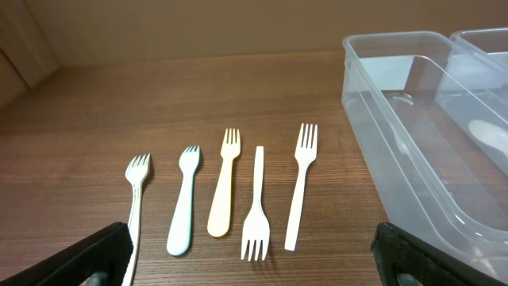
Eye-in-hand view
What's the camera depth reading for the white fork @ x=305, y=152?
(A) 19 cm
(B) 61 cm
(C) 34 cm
(C) 34 cm
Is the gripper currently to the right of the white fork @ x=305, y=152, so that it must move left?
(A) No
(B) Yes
(A) No
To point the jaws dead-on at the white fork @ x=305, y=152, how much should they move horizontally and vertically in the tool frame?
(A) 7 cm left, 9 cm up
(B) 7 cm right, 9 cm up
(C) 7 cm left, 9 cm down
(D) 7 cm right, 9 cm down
(D) 7 cm right, 9 cm down
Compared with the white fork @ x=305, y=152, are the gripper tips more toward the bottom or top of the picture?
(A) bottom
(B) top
(A) bottom
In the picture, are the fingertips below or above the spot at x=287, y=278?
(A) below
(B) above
(B) above
